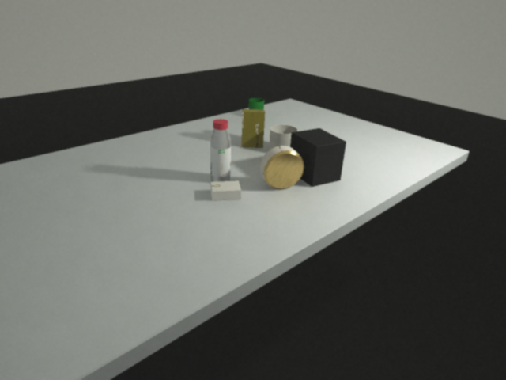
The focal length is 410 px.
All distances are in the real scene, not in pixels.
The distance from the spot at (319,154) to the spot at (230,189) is 7.6 inches.
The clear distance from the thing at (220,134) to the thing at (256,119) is 6.7 inches.
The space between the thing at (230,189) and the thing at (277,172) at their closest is 2.0 inches.
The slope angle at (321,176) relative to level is 90 degrees.
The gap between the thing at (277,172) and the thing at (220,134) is 2.5 inches.
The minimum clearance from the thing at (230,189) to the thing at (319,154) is 5.7 inches.
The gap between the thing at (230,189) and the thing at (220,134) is 1.3 inches.
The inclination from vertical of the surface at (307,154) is 0 degrees.
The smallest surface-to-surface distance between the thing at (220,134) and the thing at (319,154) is 5.4 inches.
